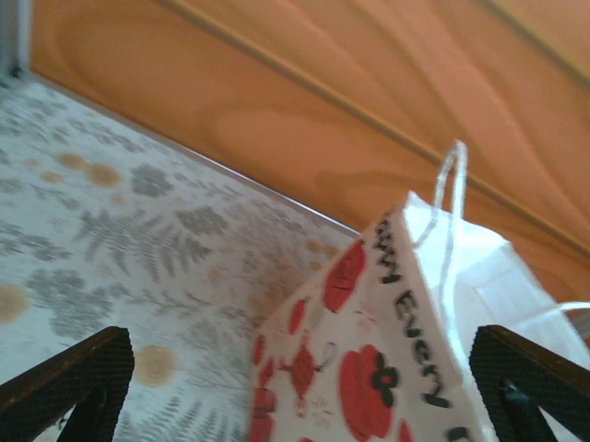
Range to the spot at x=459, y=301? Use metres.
About 0.323 m.
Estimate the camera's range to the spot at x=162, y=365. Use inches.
I'd estimate 13.9 in.
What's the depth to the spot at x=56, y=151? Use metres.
The spot at x=56, y=151 sits about 0.444 m away.
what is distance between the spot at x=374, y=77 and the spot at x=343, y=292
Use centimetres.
That's roughly 36.0 cm.
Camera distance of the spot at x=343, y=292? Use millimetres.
271 mm from the camera.
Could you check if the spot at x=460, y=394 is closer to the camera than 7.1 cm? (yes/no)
no
